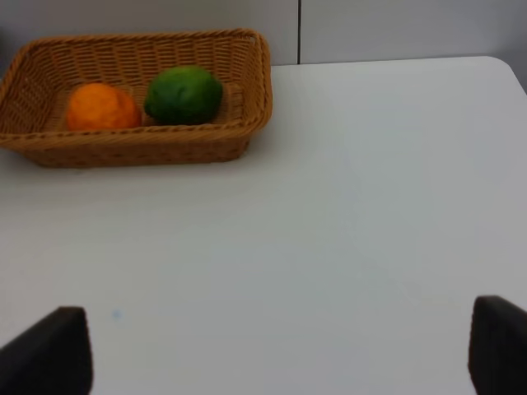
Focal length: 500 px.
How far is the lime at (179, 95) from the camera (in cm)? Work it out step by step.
Actual size: about 8.3 cm
Edges: (146, 95), (221, 95)
Size in the image = 221 - 146 = 75 px
Depth = focal length * actual size / size in the image = 500 * 8.3 / 75 = 55.3 cm
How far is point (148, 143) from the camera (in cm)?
49.0
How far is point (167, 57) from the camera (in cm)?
63.2
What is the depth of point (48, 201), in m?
0.521
